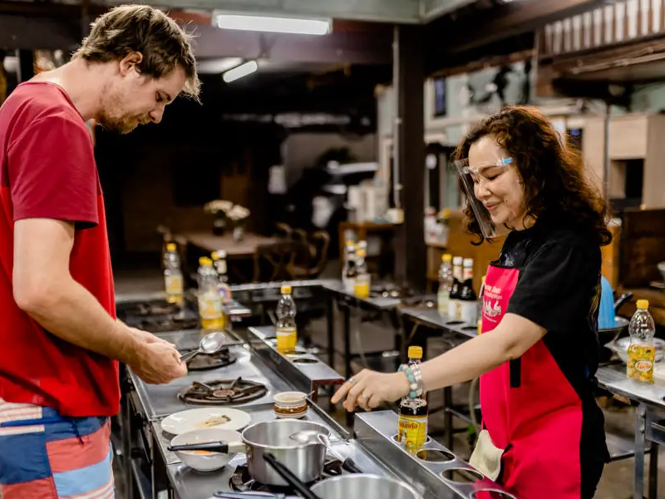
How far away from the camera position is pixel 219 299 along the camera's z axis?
3.71 metres

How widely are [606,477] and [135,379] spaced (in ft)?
8.95

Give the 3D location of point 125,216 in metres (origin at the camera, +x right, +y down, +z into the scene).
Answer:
(-4.84, -0.77, 15.38)

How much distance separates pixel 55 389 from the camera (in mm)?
1387

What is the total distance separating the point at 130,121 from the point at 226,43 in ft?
14.3

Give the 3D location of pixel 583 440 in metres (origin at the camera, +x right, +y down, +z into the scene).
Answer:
(0.64, 0.49, 1.68)

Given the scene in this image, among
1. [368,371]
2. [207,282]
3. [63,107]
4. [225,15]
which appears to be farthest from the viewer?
[225,15]

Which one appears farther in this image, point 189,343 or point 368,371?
point 189,343

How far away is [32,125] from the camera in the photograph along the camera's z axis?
1281 mm

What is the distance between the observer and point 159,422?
2.10 meters

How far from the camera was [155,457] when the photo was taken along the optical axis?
7.16 feet

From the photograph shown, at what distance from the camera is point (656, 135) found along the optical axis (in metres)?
5.96

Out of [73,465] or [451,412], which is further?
[451,412]

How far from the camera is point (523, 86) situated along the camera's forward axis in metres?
9.03

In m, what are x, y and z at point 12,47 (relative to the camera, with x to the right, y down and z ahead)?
(-2.37, -1.50, 4.88)

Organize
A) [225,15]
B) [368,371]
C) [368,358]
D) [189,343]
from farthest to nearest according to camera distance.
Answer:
[368,358] → [225,15] → [189,343] → [368,371]

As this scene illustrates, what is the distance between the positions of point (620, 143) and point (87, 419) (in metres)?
5.89

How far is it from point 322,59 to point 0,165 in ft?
16.1

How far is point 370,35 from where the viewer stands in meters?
5.99

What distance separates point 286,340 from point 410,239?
3.39m

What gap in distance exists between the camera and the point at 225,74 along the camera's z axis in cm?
787

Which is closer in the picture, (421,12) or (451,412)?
(451,412)

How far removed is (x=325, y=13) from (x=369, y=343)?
3.40 metres
